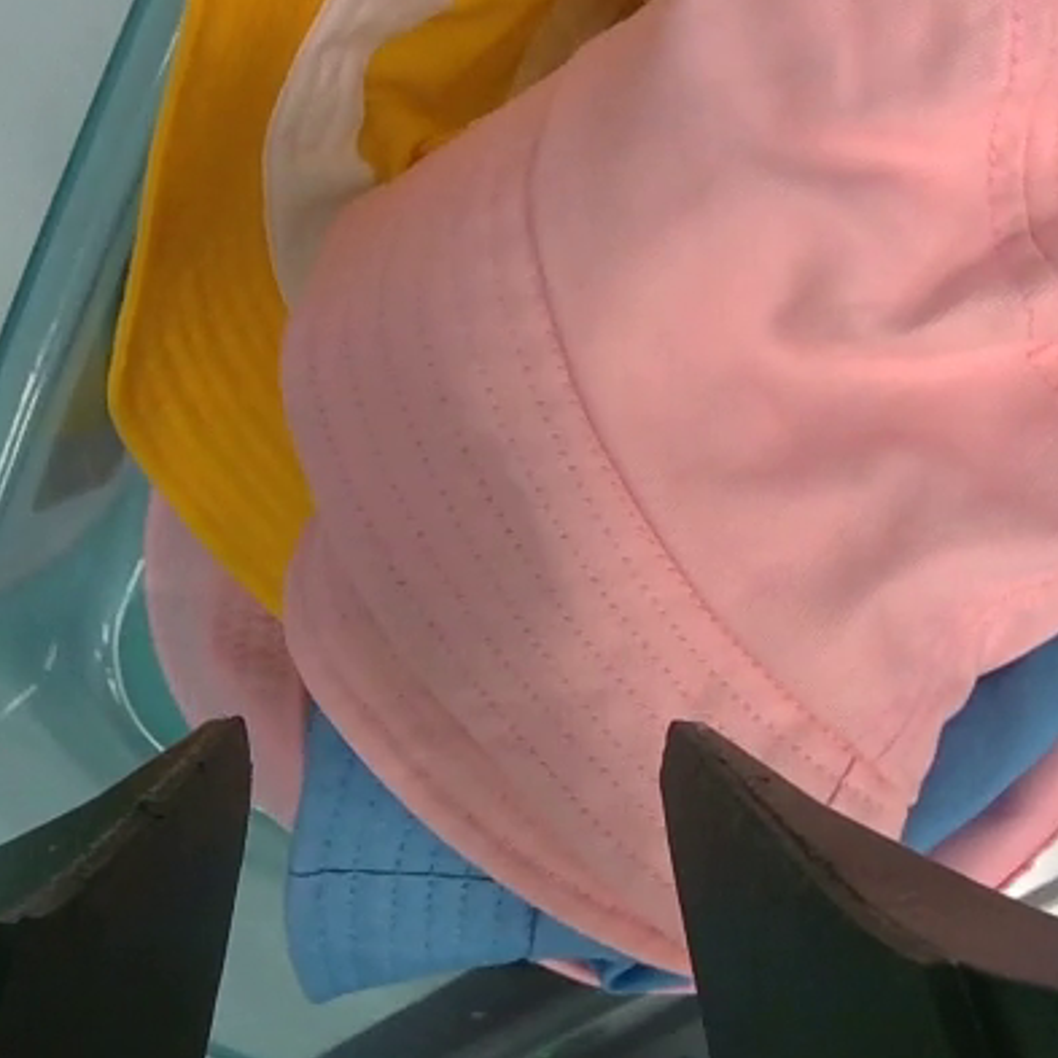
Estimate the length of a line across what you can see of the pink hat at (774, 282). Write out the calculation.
Real span ~ 14.4 cm
Endpoints: (602, 35), (1030, 649)
Span in pixels = sqrt((1030 - 602)**2 + (649 - 35)**2) = 748 px
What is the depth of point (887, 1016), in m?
0.069
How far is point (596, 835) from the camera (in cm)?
20.5
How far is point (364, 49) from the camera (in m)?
0.253
